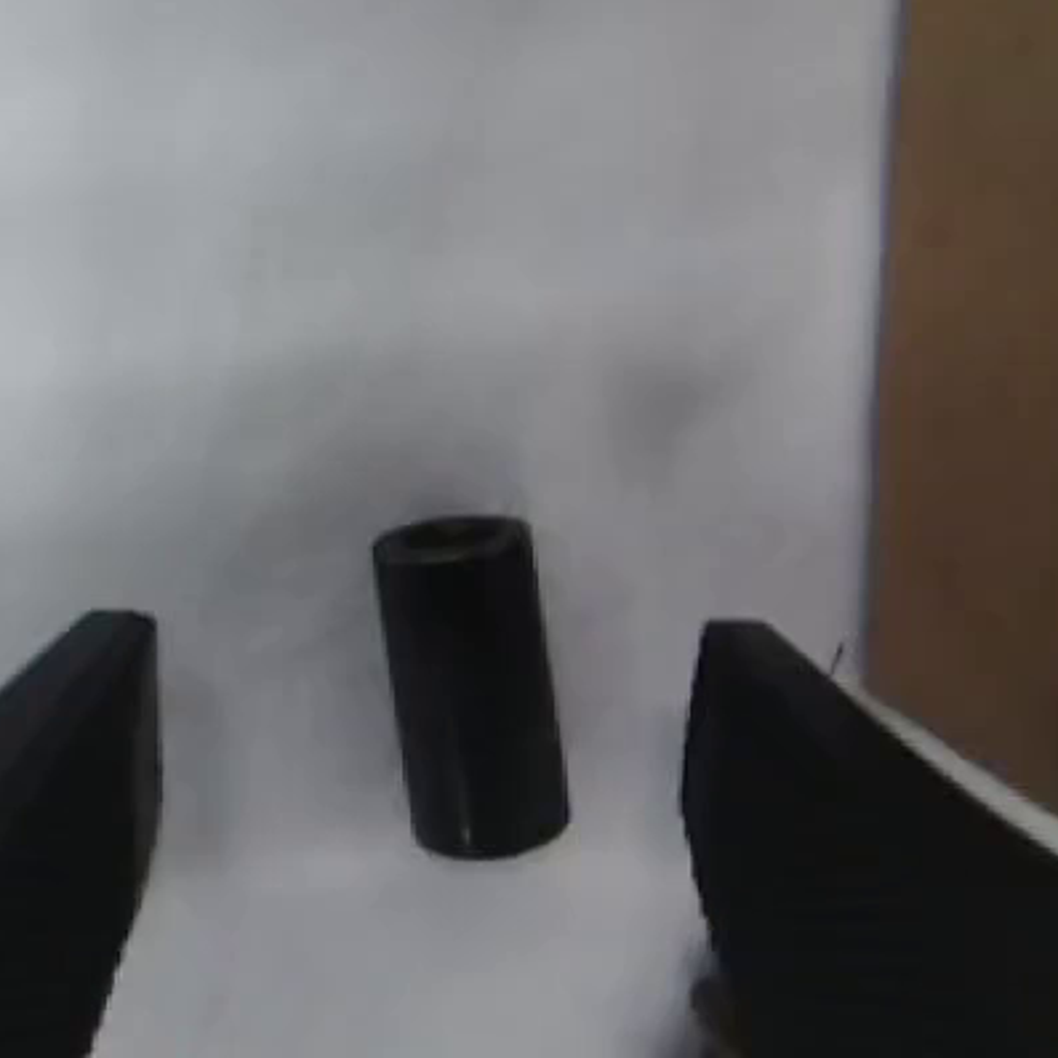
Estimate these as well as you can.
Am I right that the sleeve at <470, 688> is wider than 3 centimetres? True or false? false
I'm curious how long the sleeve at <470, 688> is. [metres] 0.038 metres
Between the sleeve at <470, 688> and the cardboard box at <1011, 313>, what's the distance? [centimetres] 7.0 centimetres
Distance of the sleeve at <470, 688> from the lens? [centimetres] 14.7 centimetres
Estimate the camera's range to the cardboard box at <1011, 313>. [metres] 0.135 metres
